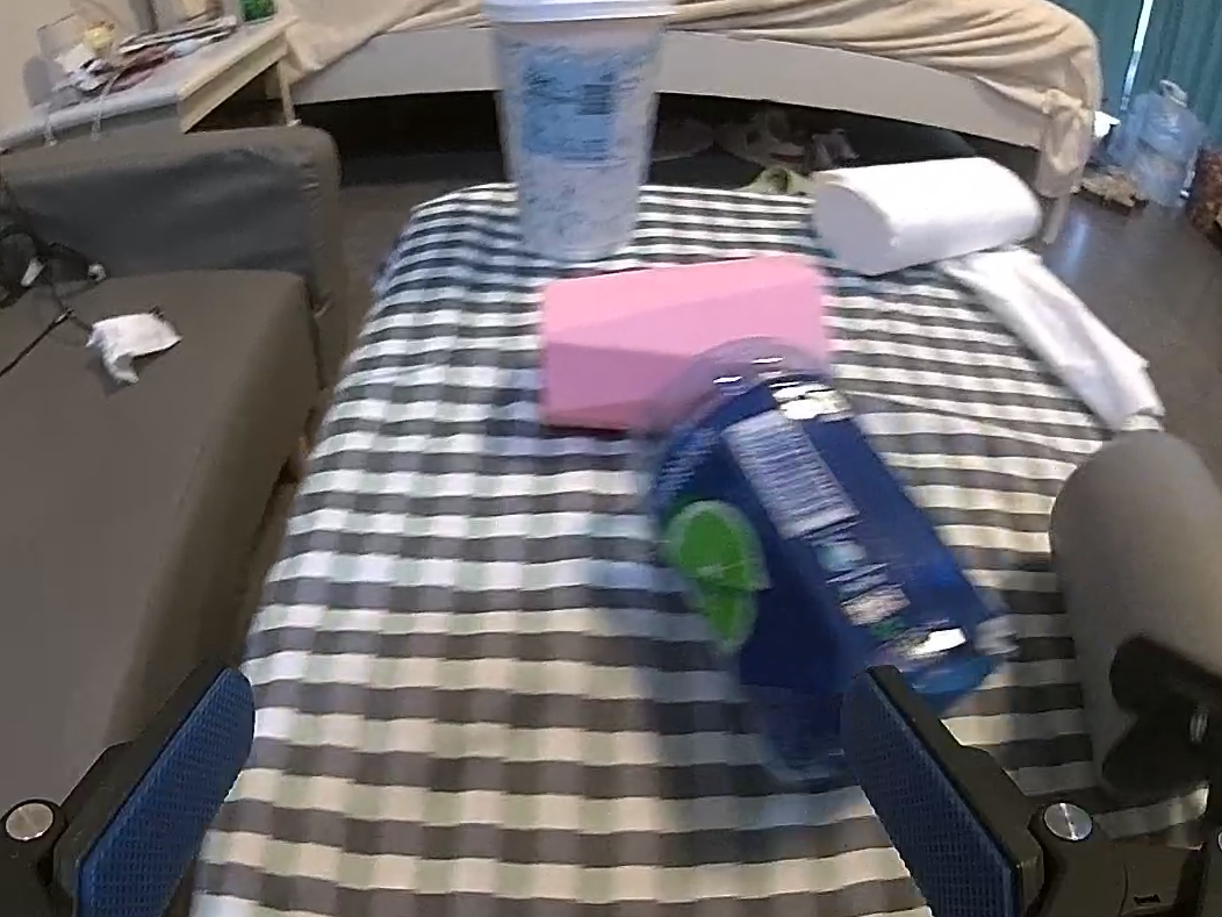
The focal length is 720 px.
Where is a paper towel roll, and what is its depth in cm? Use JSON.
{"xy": [885, 217], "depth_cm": 31.8}
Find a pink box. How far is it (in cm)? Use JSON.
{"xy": [615, 334], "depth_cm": 23.0}
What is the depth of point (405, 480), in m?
0.249
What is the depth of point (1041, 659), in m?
0.192
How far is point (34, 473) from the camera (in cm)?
53.2
